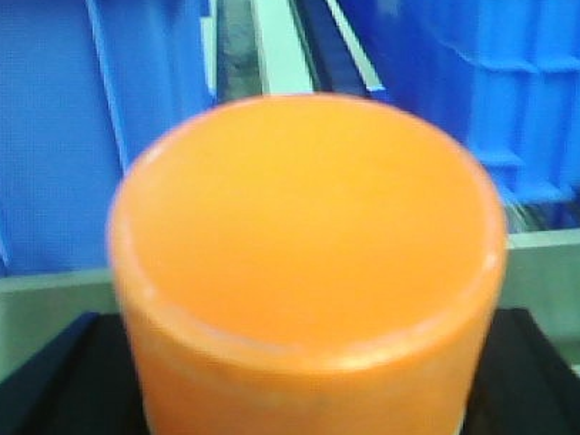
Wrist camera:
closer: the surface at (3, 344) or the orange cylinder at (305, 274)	orange cylinder at (305, 274)
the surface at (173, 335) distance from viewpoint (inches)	2.8
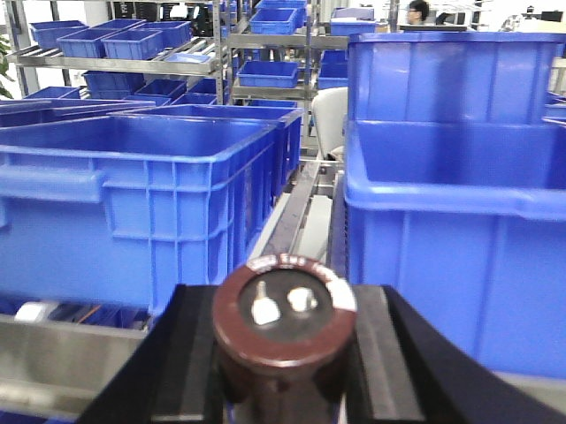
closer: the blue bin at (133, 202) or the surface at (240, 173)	blue bin at (133, 202)
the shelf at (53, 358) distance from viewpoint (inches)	15.4
